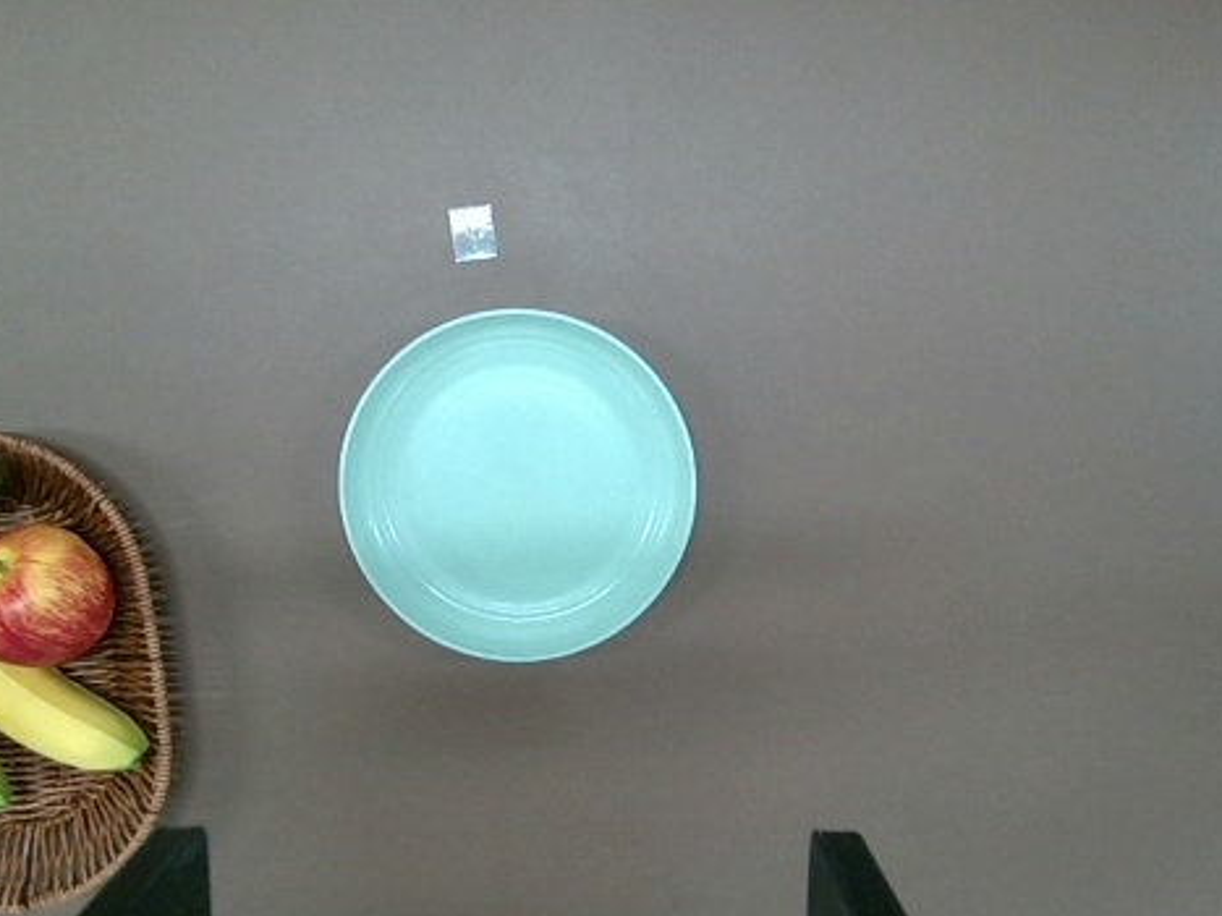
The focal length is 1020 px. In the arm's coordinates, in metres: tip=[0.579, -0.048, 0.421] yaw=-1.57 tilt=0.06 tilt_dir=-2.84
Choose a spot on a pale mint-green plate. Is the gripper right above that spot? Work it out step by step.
Pale mint-green plate: pixel (519, 464)
Spot straight below the gripper: (545, 470)
Offset right in the image: about -0.014 m
Offset up in the image: about 0.004 m
Image right, in the arm's axes = (cos(yaw), sin(yaw)) = (cos(-1.57), sin(-1.57)) = (0.001, -1.000)
Image up, in the arm's axes = (-sin(yaw), cos(yaw)) = (1.000, 0.001)
Move = offset right * image right + offset up * image up = -0.014 * (0.001, -1.000) + 0.004 * (1.000, 0.001) = (0.004, 0.014) m
New position = tip + move = (0.579, -0.048) + (0.004, 0.014) = (0.583, -0.034) m
Distance to move = sqrt(0.004^2 + 0.014^2) = 0.015 m
Lined up (within 0.02 m)? 0.015 < 0.02, so yes
